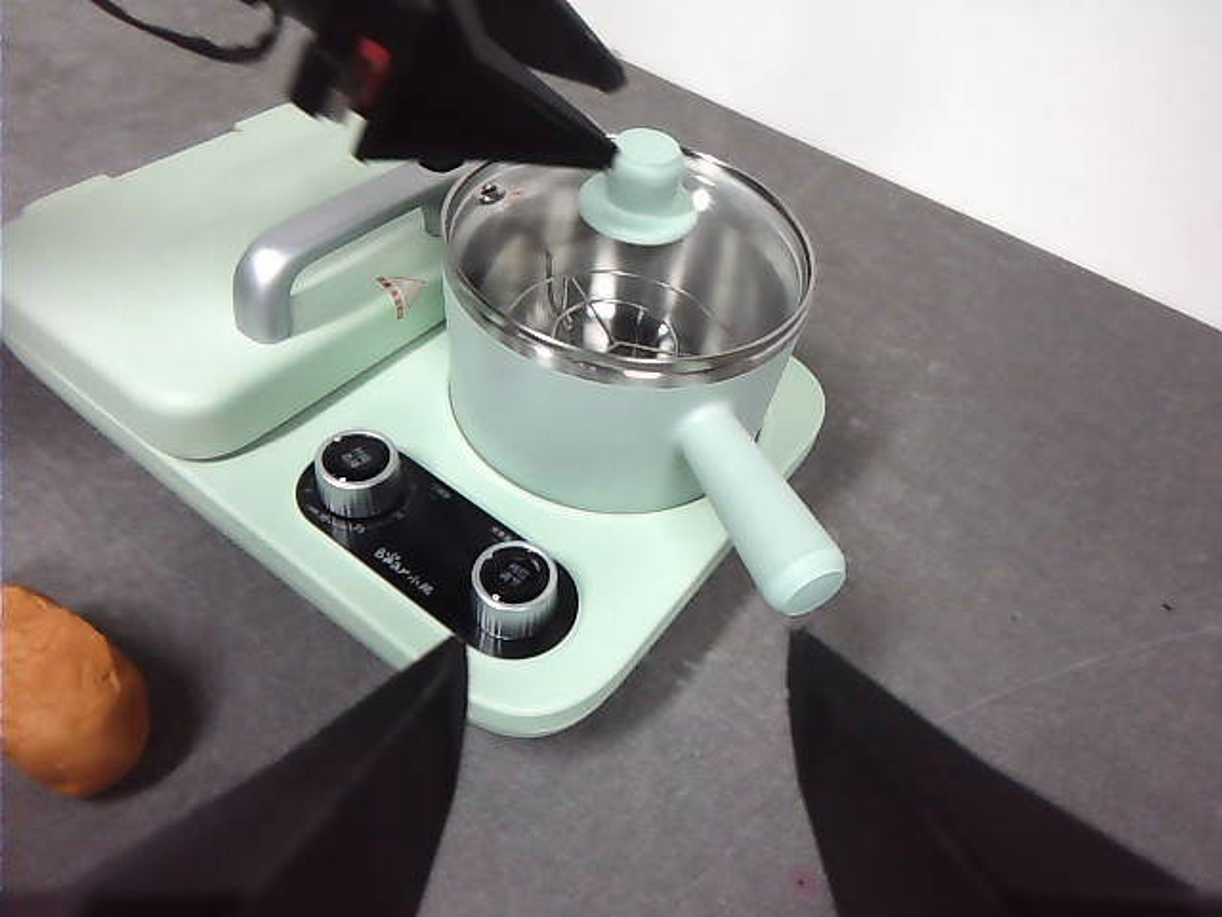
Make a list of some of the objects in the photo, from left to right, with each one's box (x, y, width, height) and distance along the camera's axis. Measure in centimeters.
orange-brown bread roll: [0, 585, 149, 212], 30.1 cm
mint green electric cooker: [2, 105, 840, 631], 34.4 cm
mint green saucepan: [441, 128, 403, 487], 35.8 cm

